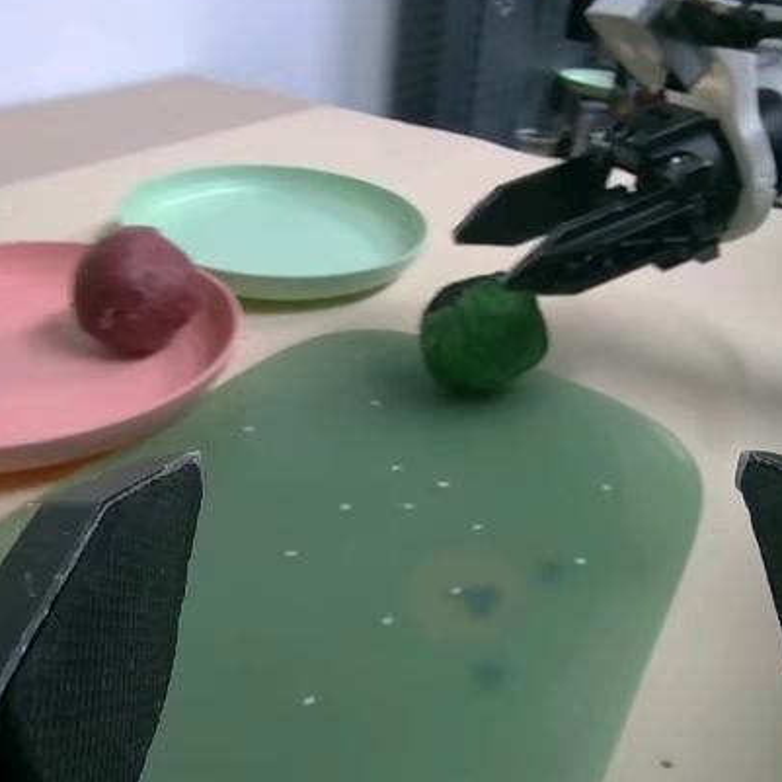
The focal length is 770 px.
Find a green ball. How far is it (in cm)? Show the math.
Position in the image: (482, 330)
Edge pixels: (424, 355), (540, 316)
Size in pixels = √((540 − 424)² + (355 − 316)²) = 122 px
Real size ≈ 5.4 cm
Distance = focal length × real size ÷ size in pixels = 770 × 5.4 ÷ 122 = 34.1 cm
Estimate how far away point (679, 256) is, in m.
0.33
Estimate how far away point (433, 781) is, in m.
0.20
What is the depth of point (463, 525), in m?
0.29
